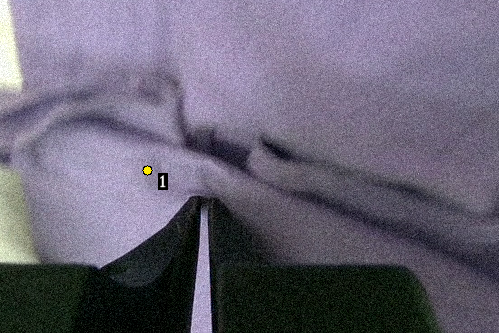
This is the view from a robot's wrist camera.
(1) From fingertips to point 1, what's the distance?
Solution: 2.8 centimetres.
